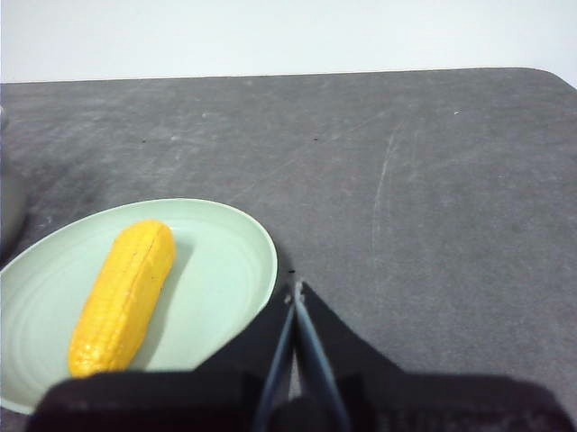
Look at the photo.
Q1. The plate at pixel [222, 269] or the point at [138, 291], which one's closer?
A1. The point at [138, 291] is in front.

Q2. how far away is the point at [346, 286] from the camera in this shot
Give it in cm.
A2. Close to 29.6 cm.

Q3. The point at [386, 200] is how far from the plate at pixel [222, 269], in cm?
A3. ~17.0 cm

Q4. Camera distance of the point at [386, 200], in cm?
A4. It's roughly 38.5 cm from the lens.

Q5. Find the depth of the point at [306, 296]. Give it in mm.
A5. Its depth is about 117 mm.

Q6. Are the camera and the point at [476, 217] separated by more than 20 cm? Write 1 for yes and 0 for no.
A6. 1

